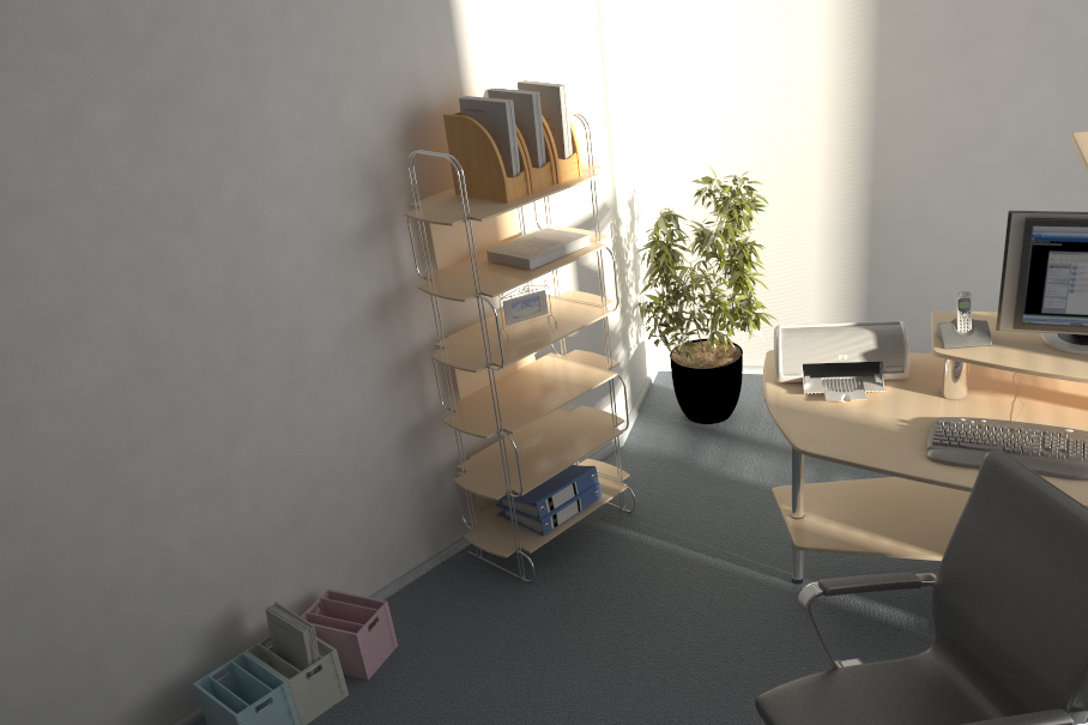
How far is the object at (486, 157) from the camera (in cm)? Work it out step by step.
Opposite edges: (457, 113), (498, 202)
Real span: about 31.7 cm
Span in pixels = sqrt((498 - 457)^2 + (202 - 113)^2) = 98 px
Focal length: about 1060 px
Depth = focal length * real span / span in pixels = 1060 * 31.7 / 98 = 342.9 cm
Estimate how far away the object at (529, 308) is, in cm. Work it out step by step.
Opposite edges: (501, 308), (550, 308)
Real span: about 17.2 cm
Span in pixels = 550 - 501 = 49 px
Depth = focal length * real span / span in pixels = 1060 * 17.2 / 49 = 372.1 cm
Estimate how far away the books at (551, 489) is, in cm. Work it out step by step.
Opposite edges: (518, 512), (595, 467)
Real span: about 34.2 cm
Span in pixels = sqrt((595 - 518)^2 + (512 - 467)^2) = 89 px
Depth = focal length * real span / span in pixels = 1060 * 34.2 / 89 = 407.3 cm
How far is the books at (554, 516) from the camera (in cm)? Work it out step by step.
Opposite edges: (519, 524), (601, 494)
Real span: about 33.9 cm
Span in pixels = sqrt((601 - 519)^2 + (524 - 494)^2) = 87 px
Depth = focal length * real span / span in pixels = 1060 * 33.9 / 87 = 413.0 cm
